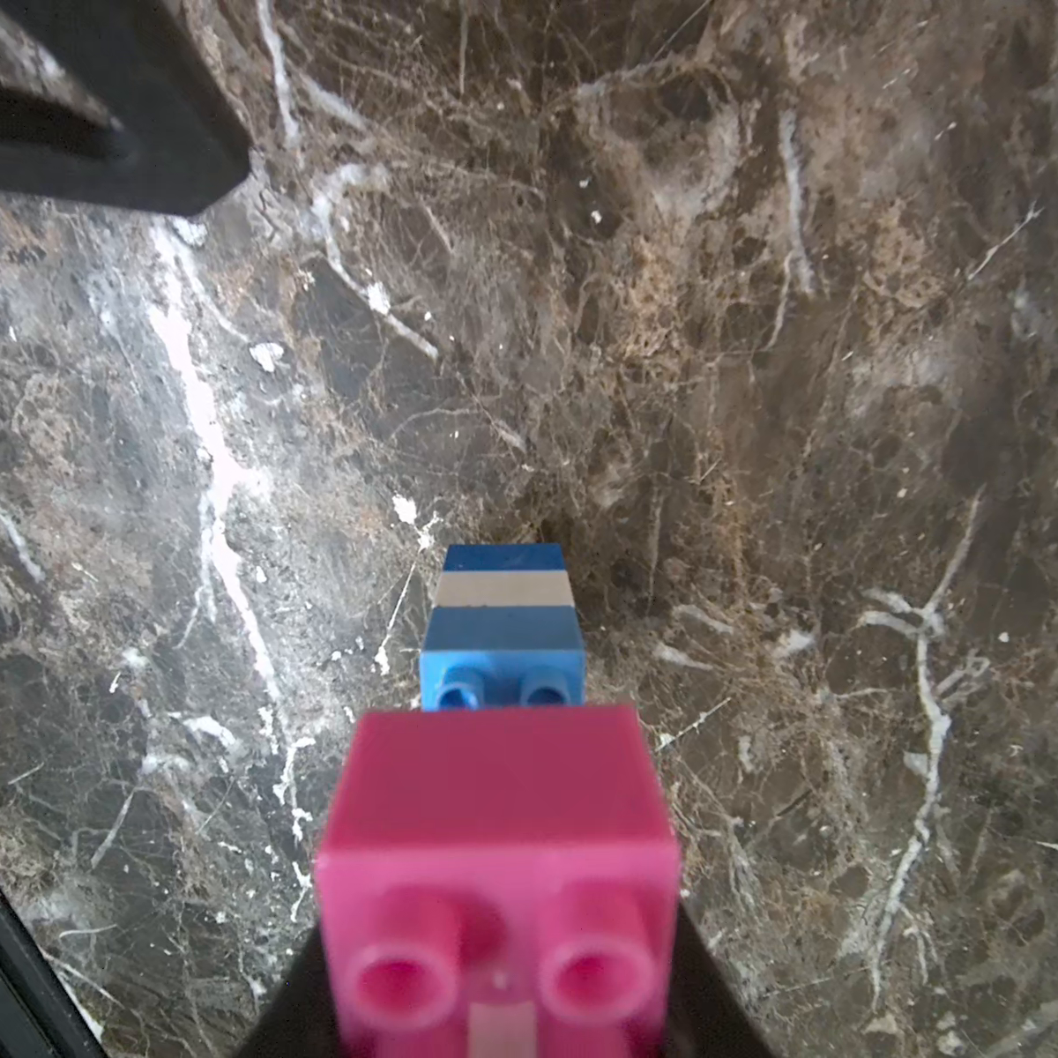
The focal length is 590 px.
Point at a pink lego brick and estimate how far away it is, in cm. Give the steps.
Location: (495, 857)
Endpoints: (315, 882), (677, 882)
Apparent size = 677 − 315 = 362 px
Physical size ≈ 3.5 cm
Depth = focal length × physical size ÷ apparent size = 590 × 3.5 ÷ 362 = 5.7 cm
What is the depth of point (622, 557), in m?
0.209
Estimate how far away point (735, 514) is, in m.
0.204
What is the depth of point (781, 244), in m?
0.179
